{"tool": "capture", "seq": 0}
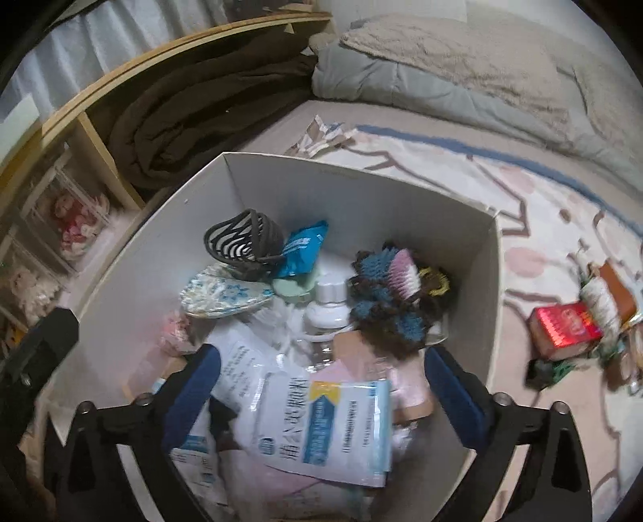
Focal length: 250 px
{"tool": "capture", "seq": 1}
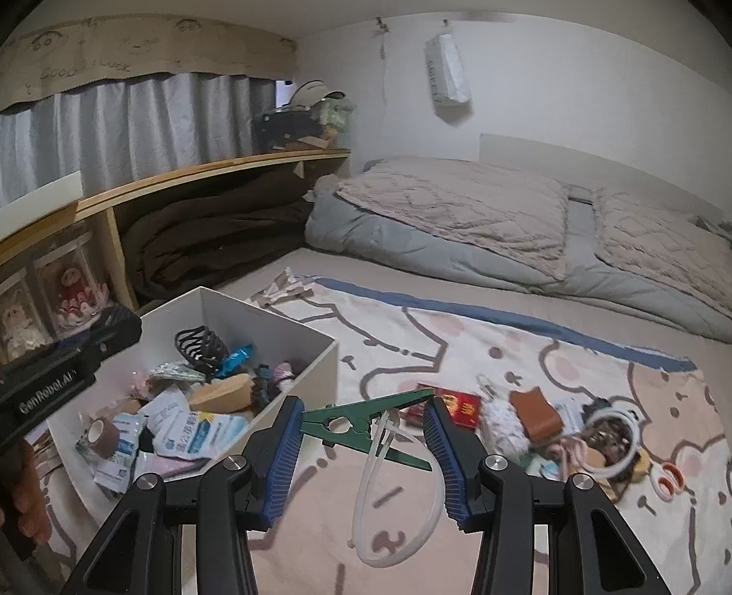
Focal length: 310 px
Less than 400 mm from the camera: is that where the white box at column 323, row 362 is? Yes.
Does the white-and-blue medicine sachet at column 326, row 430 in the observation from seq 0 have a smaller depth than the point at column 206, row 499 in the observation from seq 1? No.
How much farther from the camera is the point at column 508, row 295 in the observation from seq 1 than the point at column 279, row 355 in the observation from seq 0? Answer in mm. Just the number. 530
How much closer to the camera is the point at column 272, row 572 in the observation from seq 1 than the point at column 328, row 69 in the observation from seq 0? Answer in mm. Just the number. 317
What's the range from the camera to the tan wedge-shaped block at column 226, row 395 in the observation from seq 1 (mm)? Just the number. 302
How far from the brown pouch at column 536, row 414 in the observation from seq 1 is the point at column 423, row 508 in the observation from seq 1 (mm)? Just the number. 173
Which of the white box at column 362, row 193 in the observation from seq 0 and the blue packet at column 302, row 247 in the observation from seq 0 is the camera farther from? blue packet
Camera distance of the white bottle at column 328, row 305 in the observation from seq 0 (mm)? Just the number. 203
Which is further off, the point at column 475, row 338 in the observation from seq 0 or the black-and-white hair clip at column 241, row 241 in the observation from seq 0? black-and-white hair clip at column 241, row 241 in the observation from seq 0
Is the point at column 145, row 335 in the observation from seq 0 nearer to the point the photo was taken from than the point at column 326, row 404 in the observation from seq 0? No.
